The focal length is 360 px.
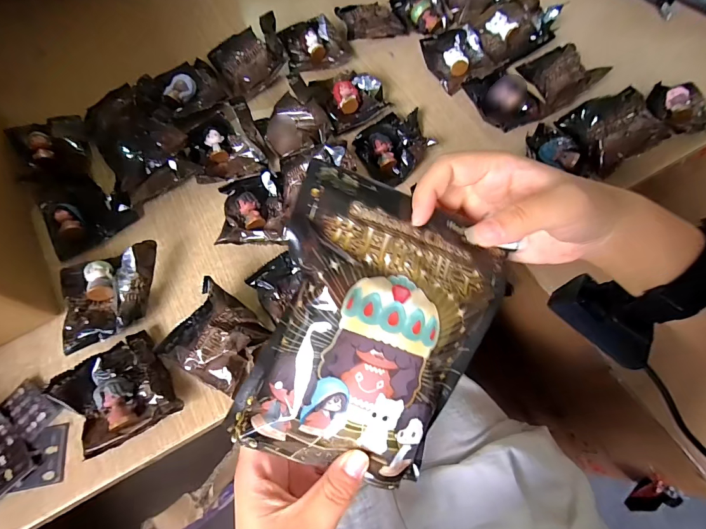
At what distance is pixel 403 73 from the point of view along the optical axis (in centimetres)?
48.5

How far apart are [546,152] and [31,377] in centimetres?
55.9

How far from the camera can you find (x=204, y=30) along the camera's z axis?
535 mm

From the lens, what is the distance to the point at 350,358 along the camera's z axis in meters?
0.181

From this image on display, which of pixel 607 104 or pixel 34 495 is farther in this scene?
pixel 607 104

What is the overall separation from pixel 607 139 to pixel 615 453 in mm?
508

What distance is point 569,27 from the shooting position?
0.563 meters

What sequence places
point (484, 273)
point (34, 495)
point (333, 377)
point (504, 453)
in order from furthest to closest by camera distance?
point (504, 453) > point (34, 495) > point (484, 273) > point (333, 377)

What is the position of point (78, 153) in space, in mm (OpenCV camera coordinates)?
(-301, -122, 398)

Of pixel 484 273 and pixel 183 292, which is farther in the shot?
pixel 183 292

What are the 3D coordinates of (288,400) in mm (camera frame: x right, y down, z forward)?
(-33, 69, 183)

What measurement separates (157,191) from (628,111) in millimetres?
529

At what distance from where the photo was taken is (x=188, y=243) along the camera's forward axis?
380 mm

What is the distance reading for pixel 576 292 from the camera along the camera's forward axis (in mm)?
259

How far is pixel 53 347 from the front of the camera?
0.336 meters

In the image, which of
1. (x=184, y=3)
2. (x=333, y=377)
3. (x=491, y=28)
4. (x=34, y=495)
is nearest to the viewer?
(x=333, y=377)

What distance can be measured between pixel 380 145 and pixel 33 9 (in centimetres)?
61.1

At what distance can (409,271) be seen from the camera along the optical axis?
0.641ft

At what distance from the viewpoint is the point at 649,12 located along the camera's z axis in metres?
0.543

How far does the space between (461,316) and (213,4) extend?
61.5 centimetres

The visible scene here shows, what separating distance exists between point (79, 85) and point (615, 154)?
663 millimetres

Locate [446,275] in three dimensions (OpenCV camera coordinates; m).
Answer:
(0.052, 0.006, 0.203)

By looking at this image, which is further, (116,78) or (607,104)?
(116,78)
